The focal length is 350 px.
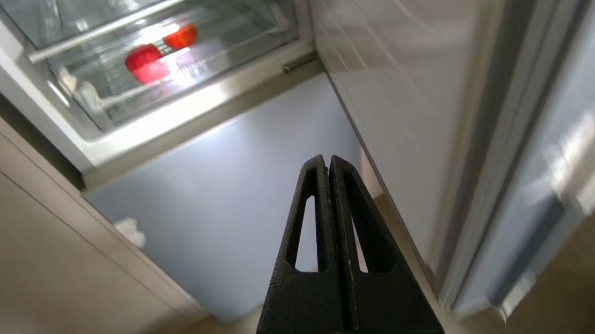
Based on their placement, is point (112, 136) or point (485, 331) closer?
point (112, 136)

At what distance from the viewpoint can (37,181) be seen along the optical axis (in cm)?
66.9

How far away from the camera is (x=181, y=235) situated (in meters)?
0.827

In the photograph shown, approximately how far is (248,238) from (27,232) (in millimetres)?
500

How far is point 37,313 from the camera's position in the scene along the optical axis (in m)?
0.861

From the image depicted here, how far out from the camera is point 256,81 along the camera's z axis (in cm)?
76.4

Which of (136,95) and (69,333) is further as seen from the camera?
(69,333)

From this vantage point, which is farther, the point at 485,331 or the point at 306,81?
the point at 485,331

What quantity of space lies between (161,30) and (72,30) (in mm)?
155

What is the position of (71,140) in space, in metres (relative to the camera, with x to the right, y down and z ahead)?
(-0.419, -0.049, 0.637)

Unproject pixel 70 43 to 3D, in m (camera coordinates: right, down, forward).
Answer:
(-0.368, -0.201, 0.563)

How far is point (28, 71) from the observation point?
0.547 metres

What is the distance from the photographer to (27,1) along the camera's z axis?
0.503 m

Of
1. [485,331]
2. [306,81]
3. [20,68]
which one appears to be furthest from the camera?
[485,331]

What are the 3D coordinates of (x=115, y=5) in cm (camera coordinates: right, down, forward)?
(-30.3, -26.9, 57.9)

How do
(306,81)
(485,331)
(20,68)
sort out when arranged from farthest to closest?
(485,331) → (306,81) → (20,68)

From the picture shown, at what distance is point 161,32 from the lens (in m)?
0.669

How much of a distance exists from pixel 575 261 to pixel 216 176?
1.242 m

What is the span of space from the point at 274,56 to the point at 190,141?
0.258 metres

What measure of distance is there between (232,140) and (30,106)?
0.349m

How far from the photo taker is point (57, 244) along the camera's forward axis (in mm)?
769

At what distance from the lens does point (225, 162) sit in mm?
763

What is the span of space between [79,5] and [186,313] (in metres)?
1.003
